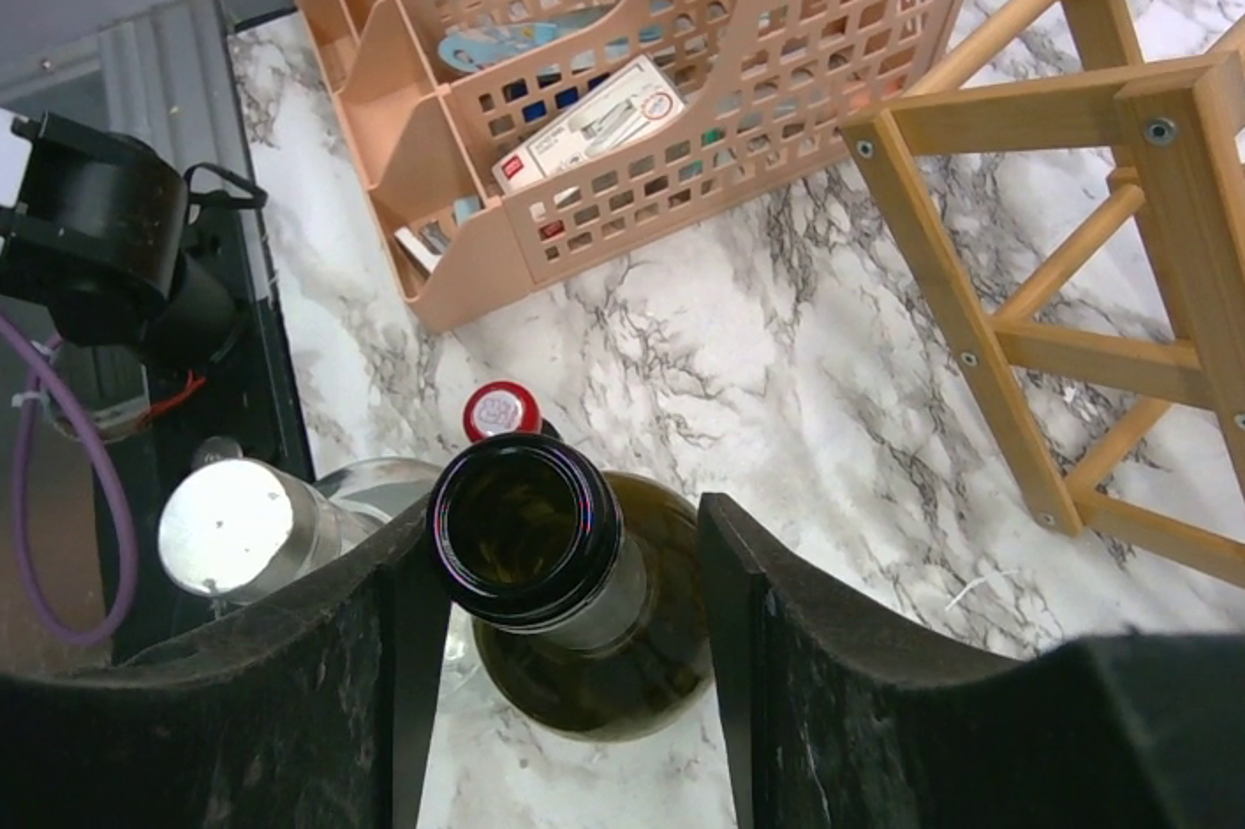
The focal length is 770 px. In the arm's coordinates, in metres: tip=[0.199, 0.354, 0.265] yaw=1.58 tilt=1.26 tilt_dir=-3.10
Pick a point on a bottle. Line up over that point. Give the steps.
Bottle: pixel (617, 557)
Going straight down, the gripper lands at: (581, 508)
Offset right in the image ≈ 0.009 m
Offset up in the image ≈ -0.015 m
Image right, in the arm's axes = (cos(yaw), sin(yaw)) = (cos(1.58), sin(1.58)) = (-0.009, 1.000)
Image up, in the arm's axes = (-sin(yaw), cos(yaw)) = (-1.000, -0.009)
Move = offset right × image right + offset up × image up = 0.009 × (-0.009, 1.000) + (-0.015) × (-1.000, -0.009) = (0.015, 0.009) m
Target = tip + move = (0.199, 0.354) + (0.015, 0.009) = (0.214, 0.363) m
Length of the move = √(0.015² + 0.009²) = 0.017 m
Lined up before moving (within 0.02 m)? 0.017 < 0.02, so yes
